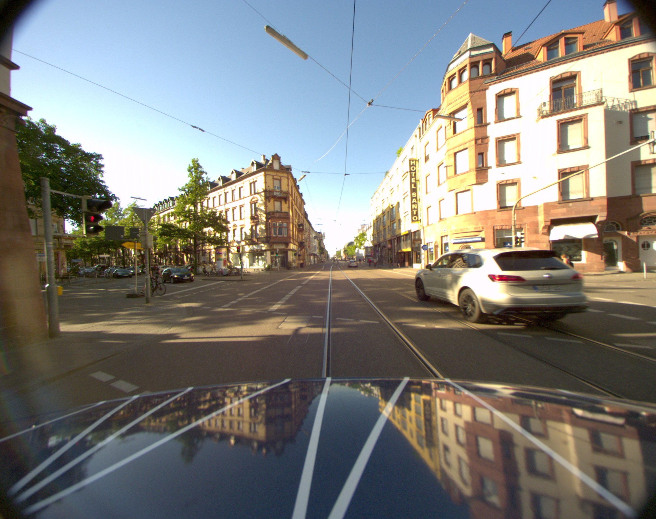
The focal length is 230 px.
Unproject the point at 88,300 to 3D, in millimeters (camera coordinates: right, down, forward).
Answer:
(-12931, 2074, 12375)

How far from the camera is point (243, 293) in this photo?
499 inches

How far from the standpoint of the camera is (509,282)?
4075 mm

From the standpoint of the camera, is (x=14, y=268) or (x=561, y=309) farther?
(x=14, y=268)

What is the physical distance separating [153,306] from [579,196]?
87.5 feet

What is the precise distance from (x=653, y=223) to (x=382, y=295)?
21.4 metres

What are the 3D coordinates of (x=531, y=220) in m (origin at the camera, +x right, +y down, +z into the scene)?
(15.55, -3.19, 17.70)

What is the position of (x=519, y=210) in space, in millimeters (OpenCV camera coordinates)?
(14835, -4005, 17977)

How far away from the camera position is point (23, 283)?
4562 millimetres

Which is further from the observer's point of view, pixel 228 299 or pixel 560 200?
pixel 560 200

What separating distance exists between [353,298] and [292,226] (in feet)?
104

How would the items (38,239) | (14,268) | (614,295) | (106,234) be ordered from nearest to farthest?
1. (614,295)
2. (14,268)
3. (38,239)
4. (106,234)

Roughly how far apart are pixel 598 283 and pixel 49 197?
10291 mm

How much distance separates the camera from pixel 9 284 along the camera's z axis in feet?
14.3

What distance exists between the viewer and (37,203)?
4.86 m

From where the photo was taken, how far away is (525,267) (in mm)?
3957

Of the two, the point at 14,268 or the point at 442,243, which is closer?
the point at 14,268

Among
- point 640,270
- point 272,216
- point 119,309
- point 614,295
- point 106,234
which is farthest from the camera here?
point 106,234

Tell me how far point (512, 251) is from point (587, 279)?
18.6m

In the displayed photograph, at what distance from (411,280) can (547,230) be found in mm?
10962

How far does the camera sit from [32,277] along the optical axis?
15.4 feet

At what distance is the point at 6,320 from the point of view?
14.0ft

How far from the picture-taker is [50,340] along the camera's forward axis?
4.94 m
